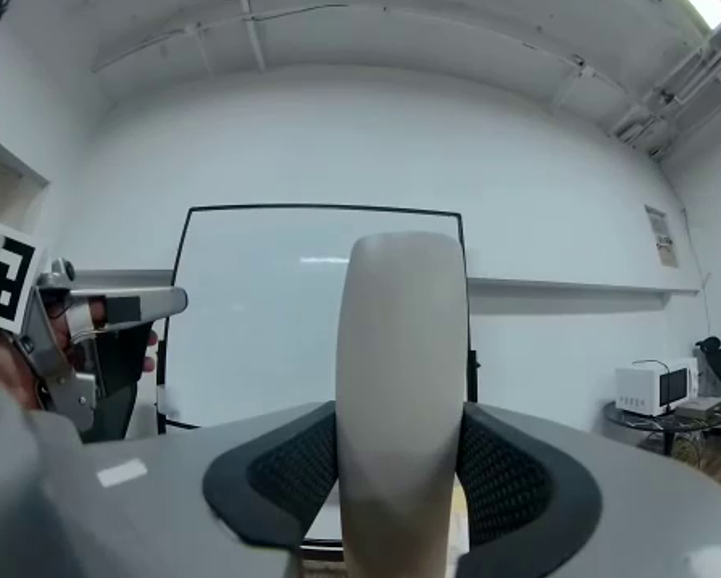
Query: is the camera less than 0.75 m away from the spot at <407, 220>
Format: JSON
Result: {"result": false}
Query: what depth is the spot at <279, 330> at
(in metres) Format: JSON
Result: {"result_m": 0.888}
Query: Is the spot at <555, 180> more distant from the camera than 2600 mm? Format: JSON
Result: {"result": false}
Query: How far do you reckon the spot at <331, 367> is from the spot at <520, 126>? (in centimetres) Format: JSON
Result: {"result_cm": 205.1}
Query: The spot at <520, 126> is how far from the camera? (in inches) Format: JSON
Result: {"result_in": 54.8}
